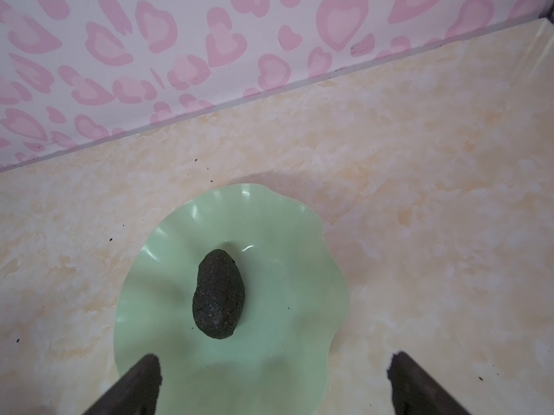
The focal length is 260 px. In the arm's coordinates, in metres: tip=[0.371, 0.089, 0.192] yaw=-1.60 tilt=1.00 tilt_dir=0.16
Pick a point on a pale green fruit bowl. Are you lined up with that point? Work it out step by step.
Pale green fruit bowl: at (244, 384)
Where the gripper would land if lowered vertically: (317, 370)
Error right in the picture ~ -0.070 m
Error up in the picture ~ -0.009 m
Picture right, in the arm's axes = (cos(yaw), sin(yaw)) = (cos(-1.60), sin(-1.60)) = (-0.029, -1.000)
Picture up, in the arm's axes = (-sin(yaw), cos(yaw)) = (1.000, -0.029)
Move = error right * picture right + error up * picture up = -0.070 * (-0.029, -1.000) + (-0.009) * (1.000, -0.029) = (-0.007, 0.070) m
New position = tip + move = (0.371, 0.089) + (-0.007, 0.070) = (0.364, 0.159) m
Length of the move = sqrt((-0.007)**2 + 0.070**2) = 0.070 m
Lined up (within 0.02 m)? 0.070 >= 0.02, so no
